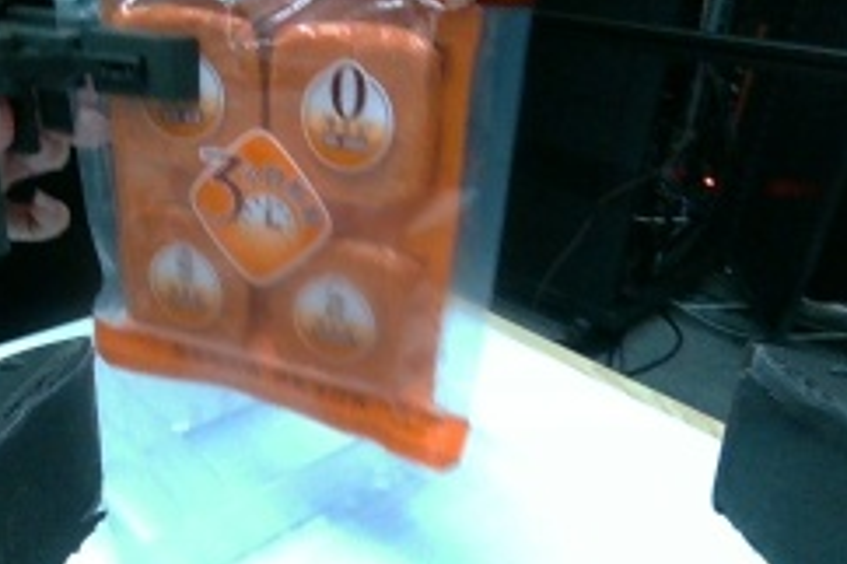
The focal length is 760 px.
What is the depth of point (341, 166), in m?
0.273
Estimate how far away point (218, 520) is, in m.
0.397
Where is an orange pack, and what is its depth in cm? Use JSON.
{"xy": [292, 246], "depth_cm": 29.2}
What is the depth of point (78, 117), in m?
0.310
